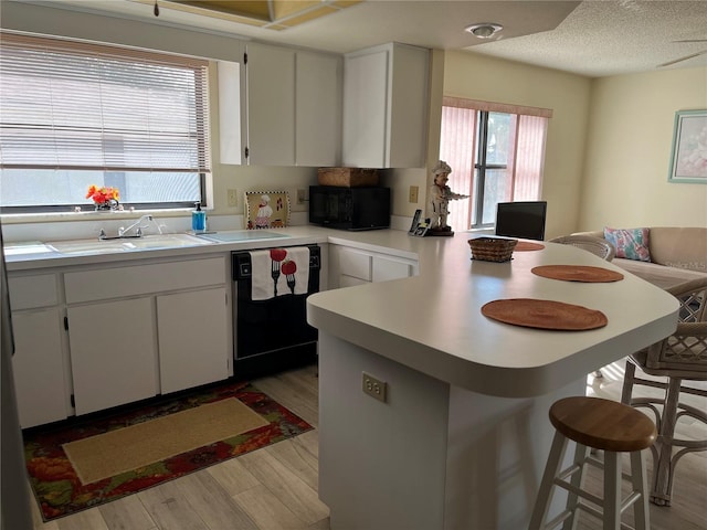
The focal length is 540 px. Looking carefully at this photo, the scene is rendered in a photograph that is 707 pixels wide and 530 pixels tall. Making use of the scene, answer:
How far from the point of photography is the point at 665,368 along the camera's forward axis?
2.15 m

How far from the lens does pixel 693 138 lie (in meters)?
5.62

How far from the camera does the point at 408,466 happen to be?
5.28 ft

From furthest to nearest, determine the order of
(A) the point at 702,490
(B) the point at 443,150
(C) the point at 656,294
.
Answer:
(B) the point at 443,150 → (A) the point at 702,490 → (C) the point at 656,294

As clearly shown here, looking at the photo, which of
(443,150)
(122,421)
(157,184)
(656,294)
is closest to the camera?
(656,294)

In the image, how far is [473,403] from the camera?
1.53 metres

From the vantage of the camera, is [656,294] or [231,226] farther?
[231,226]

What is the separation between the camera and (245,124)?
3447mm

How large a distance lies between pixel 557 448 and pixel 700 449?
1103mm

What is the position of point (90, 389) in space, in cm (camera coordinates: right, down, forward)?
(-137, 65, 279)

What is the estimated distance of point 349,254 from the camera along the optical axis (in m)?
3.48

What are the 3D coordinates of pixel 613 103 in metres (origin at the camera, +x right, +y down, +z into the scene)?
(3.02, -1.88, 6.23)

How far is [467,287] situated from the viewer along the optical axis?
2004 mm

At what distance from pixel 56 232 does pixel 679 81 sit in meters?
6.04

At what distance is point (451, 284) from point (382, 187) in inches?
83.1

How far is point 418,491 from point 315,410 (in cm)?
150

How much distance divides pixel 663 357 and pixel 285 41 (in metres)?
2.78

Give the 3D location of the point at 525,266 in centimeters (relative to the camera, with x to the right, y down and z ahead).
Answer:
(77, 1, 242)

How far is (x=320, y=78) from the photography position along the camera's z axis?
12.2ft

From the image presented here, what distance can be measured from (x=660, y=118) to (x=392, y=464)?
575cm

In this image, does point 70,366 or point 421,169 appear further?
point 421,169

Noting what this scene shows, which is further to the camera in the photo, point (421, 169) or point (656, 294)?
point (421, 169)

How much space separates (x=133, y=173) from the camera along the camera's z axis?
11.1 feet
